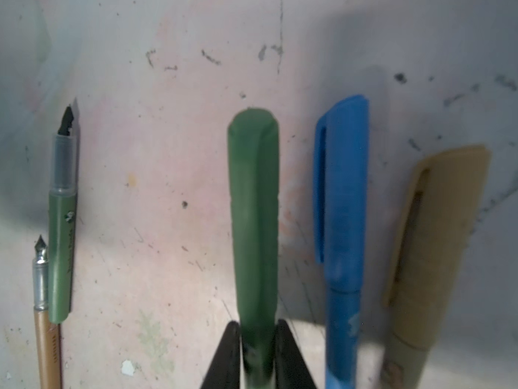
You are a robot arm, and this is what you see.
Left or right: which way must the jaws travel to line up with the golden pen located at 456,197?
Right.
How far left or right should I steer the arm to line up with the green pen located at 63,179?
0.104 m left.
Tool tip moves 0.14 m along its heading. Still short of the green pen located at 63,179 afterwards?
No.
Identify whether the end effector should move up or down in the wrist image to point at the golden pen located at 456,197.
Up.
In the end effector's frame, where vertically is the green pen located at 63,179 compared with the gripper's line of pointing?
0.031 m up.
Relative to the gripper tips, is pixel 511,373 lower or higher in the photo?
Lower.
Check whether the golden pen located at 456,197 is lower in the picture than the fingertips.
No.
